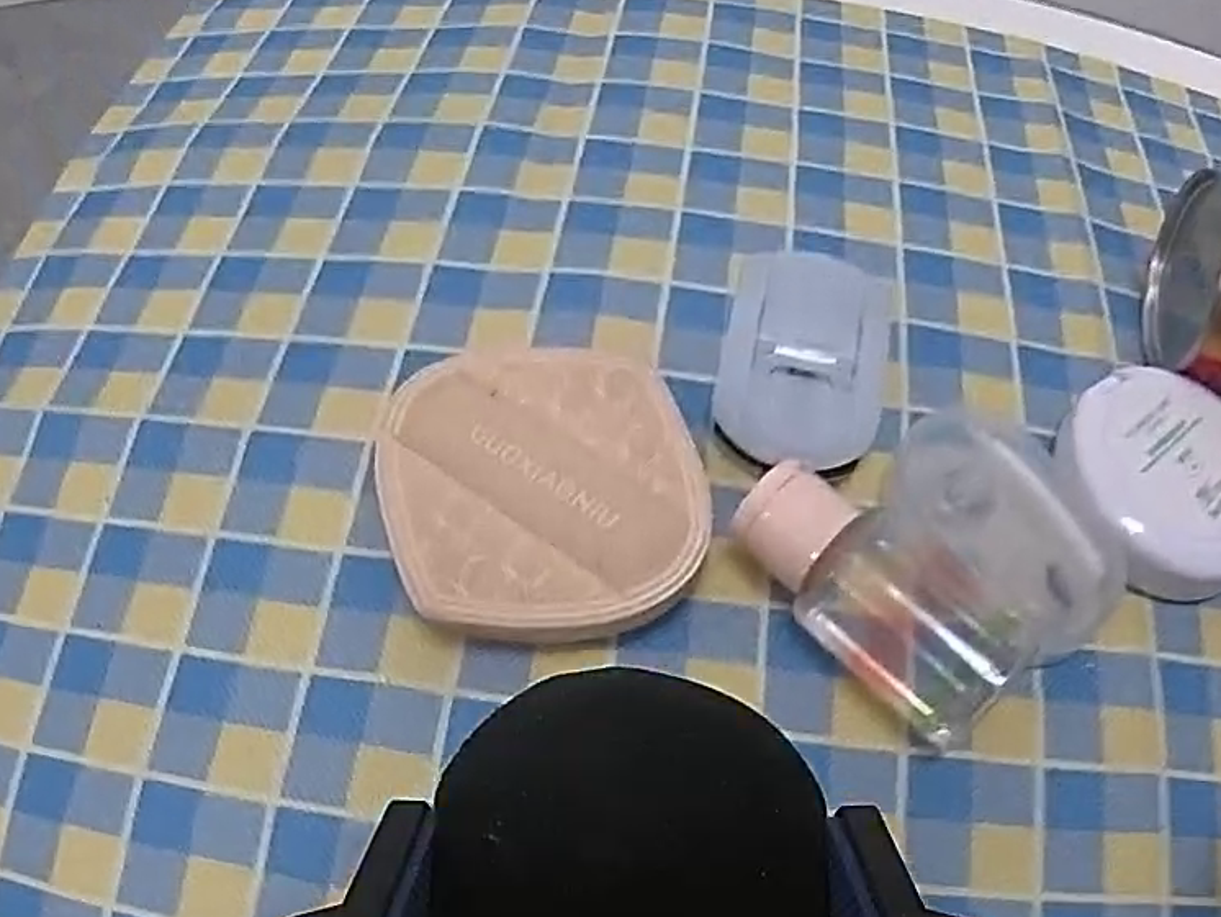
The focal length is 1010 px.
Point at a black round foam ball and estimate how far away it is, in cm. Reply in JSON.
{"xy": [627, 834], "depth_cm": 11.6}
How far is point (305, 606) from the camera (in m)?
0.201
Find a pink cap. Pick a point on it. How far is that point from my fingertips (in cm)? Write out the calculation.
Where the fingertips would meet: pixel (624, 849), depth: about 13.1 cm
Pink cap: pixel (791, 516), depth: about 19.1 cm
Forward = object depth - fingertip depth = 19.1 - 13.1 = 6.0 cm
Right of the fingertips: about 3.2 cm
Down from the fingertips: about -4.8 cm
Distance = sqrt(forward^2 + right^2 + down^2) = sqrt(6.0^2 + 3.2^2 + (-4.8)^2) = 8.3 cm
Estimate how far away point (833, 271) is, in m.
0.230
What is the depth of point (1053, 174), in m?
0.271
